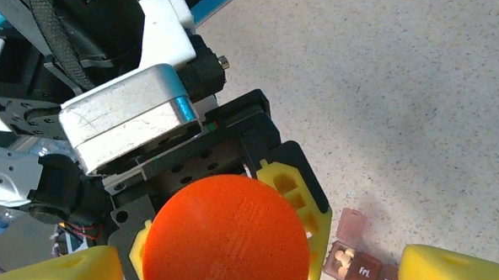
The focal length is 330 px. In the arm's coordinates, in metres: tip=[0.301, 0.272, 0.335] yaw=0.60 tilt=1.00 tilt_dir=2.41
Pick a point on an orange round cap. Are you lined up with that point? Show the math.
Orange round cap: pixel (225, 260)
Going straight down, the gripper lands at: (259, 261)
Offset right in the image ≈ -0.008 m
Offset up in the image ≈ 0.001 m
Image right, in the arm's axes = (cos(yaw), sin(yaw)) = (cos(0.60), sin(0.60)) = (0.825, 0.565)
Image up, in the arm's axes = (-sin(yaw), cos(yaw)) = (-0.565, 0.825)
Move = offset right × image right + offset up × image up = -0.008 × (0.825, 0.565) + 0.001 × (-0.565, 0.825) = (-0.007, -0.004) m
Target = tip + move = (0.301, 0.272) + (-0.007, -0.004) = (0.294, 0.268) m
Length of the move = √((-0.007)² + (-0.004)²) = 0.008 m
Lined up (within 0.02 m)? 0.008 < 0.02, so yes
